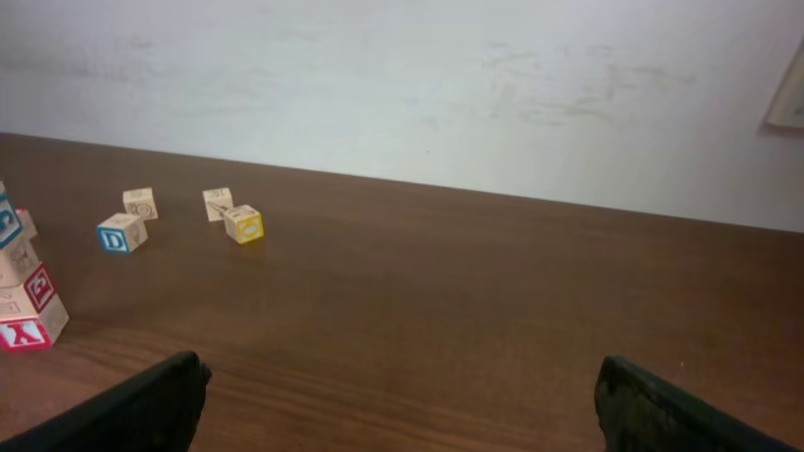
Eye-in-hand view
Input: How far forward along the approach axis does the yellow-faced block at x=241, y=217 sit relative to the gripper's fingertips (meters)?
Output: 0.338 m
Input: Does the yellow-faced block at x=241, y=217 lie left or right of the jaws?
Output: left
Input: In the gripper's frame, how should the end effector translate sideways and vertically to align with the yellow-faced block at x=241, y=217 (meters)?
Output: left by 0.175 m, down by 0.108 m
